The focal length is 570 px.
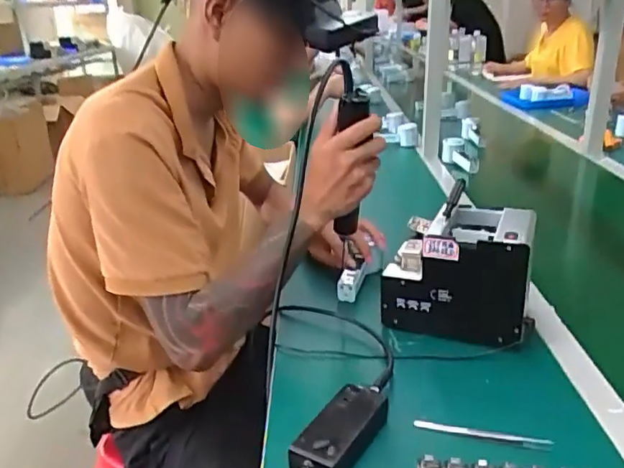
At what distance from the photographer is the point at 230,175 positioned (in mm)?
1022

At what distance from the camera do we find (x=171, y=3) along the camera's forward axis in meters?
0.846

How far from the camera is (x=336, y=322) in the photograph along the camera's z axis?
794mm

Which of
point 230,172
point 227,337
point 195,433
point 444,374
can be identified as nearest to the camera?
point 444,374

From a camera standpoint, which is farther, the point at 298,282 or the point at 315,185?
the point at 298,282

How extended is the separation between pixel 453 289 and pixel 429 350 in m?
0.084

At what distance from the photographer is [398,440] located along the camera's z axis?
59.1cm

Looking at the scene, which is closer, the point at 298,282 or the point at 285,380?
the point at 285,380

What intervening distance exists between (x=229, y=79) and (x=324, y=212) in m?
0.333

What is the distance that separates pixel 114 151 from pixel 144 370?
0.347 m

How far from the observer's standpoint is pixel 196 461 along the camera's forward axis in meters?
0.844

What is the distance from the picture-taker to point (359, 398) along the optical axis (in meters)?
0.607

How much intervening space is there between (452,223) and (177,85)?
1.443ft

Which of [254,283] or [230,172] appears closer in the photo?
[254,283]

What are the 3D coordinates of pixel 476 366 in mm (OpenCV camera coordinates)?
(200, 160, 689)

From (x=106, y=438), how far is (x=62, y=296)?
30.0cm

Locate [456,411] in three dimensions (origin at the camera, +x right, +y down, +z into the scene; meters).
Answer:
(0.155, 0.191, 0.611)

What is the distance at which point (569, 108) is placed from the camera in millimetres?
2273

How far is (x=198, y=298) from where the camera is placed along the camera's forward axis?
718 millimetres

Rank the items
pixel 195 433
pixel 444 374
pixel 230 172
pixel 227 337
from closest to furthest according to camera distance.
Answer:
pixel 444 374 → pixel 227 337 → pixel 195 433 → pixel 230 172

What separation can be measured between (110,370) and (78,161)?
33.5cm

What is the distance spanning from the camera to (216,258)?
0.961 meters

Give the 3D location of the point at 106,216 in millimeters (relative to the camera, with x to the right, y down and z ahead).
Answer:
(-250, -21, 695)
